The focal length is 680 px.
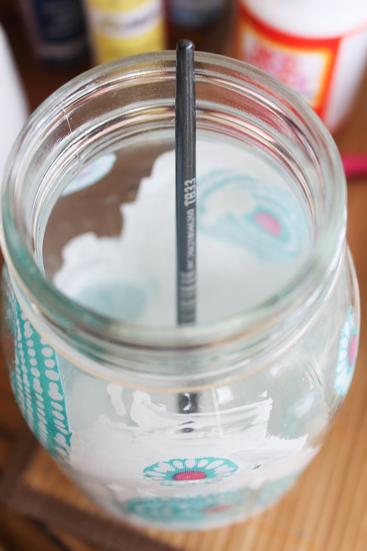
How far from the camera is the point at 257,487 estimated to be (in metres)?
0.33

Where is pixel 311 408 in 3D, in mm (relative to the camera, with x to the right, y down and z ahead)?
(53, 55, 280)

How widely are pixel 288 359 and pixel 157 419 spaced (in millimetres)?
56

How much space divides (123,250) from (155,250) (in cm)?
2

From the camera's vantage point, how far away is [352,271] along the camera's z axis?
0.31 m

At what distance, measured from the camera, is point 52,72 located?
54cm

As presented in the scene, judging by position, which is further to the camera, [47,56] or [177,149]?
[47,56]

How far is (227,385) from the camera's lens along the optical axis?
0.84 feet

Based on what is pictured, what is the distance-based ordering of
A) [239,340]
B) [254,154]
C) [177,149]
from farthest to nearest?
[254,154]
[177,149]
[239,340]

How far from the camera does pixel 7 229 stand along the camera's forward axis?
0.74ft

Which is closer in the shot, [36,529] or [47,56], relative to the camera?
[36,529]

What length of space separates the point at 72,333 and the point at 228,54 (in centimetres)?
37

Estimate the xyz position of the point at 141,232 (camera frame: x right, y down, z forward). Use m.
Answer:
(-0.02, -0.03, 0.39)

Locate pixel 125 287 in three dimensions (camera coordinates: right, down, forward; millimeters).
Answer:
(-34, 7, 398)

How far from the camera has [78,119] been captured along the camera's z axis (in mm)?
276

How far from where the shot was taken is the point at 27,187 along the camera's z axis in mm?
247

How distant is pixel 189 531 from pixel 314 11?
0.31 meters

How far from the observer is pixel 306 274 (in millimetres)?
214

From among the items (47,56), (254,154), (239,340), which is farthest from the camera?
(47,56)

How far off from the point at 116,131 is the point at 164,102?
1.1 inches

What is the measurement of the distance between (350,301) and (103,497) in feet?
0.53

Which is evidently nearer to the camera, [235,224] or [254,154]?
[254,154]

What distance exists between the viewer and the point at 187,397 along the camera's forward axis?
251 mm
